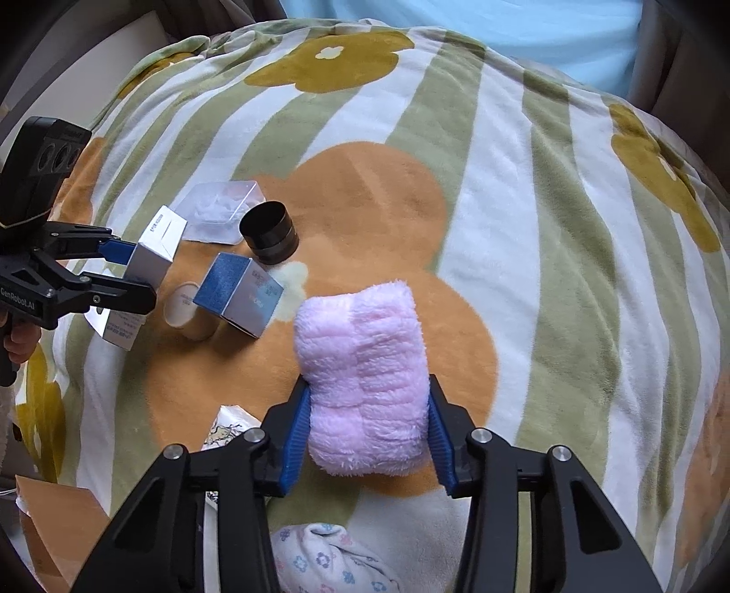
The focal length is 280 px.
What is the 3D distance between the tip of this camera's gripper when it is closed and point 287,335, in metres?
0.061

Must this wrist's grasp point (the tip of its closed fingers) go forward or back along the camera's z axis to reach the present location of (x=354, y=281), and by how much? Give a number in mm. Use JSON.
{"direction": "forward", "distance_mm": 39}

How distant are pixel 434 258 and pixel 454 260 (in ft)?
0.042

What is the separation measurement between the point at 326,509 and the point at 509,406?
113 millimetres

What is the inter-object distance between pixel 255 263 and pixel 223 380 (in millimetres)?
75

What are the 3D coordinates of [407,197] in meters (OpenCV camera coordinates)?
(0.030, -0.083, 0.190)

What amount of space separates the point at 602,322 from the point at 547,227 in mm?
83

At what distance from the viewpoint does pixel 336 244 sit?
183mm

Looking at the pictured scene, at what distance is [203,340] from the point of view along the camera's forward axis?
16.8 cm

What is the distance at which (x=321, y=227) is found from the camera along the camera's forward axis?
19.0 centimetres

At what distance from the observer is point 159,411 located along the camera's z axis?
15.2cm

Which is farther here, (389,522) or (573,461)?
(389,522)

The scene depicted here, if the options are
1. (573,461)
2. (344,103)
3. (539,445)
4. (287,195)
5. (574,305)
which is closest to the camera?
(573,461)

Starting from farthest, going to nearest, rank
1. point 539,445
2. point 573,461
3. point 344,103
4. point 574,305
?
1. point 344,103
2. point 574,305
3. point 539,445
4. point 573,461

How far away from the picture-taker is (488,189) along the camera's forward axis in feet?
0.626

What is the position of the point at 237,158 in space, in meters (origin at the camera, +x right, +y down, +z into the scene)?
(-0.129, -0.154, 0.230)

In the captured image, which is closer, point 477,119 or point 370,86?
point 477,119

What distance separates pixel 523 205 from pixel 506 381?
13.9cm

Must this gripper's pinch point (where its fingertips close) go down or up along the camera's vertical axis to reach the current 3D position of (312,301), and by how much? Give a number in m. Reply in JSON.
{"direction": "up", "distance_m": 0.041}

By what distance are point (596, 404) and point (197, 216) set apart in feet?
1.094

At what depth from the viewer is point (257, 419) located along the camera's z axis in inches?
5.74

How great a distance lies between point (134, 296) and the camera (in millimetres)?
118

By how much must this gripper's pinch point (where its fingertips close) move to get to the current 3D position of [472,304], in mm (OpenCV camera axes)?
(61, -41, 25)

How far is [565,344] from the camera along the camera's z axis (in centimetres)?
13.4

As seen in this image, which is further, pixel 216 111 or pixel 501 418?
pixel 216 111

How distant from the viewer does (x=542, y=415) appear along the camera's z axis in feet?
0.393

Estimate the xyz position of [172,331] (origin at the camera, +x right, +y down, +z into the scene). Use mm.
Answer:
(-143, 15, 171)
